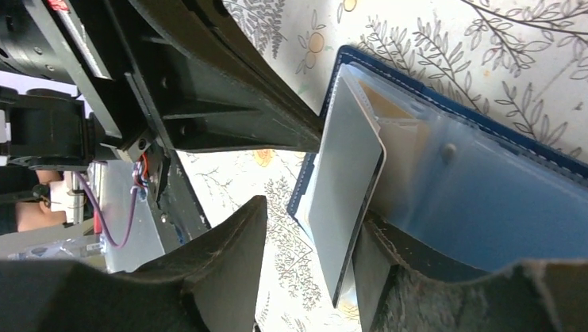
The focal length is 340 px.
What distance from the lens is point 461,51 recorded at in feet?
0.403

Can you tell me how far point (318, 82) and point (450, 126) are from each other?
0.274 feet

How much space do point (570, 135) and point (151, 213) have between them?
18.66 inches

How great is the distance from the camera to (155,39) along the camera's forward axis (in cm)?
14.2

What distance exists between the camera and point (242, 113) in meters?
0.167

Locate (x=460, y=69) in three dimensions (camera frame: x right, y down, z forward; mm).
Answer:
(62, -36, 124)

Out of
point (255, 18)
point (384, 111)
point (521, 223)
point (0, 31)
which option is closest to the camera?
point (521, 223)

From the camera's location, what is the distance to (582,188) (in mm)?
95

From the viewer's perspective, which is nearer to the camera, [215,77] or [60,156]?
[215,77]

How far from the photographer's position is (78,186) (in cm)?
129.3

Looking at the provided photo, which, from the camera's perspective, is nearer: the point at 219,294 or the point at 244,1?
the point at 219,294

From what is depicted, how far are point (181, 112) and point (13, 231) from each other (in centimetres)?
155.8

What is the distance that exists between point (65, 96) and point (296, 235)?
0.352m

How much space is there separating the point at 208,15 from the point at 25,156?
0.329 metres

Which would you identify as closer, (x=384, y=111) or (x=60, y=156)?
(x=384, y=111)

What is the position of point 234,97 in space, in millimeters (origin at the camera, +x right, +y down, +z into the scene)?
(-28, -33, 163)

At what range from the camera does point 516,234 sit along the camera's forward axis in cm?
10.8

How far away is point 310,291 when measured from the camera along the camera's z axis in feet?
0.674

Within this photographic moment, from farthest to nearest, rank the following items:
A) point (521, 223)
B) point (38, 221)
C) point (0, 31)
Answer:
point (38, 221) > point (0, 31) > point (521, 223)

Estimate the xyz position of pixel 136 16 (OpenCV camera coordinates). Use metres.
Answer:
(-0.063, -0.060, 0.139)

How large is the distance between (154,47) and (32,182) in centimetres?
146.9

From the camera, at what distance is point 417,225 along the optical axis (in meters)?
0.136

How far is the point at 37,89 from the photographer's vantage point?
385 mm
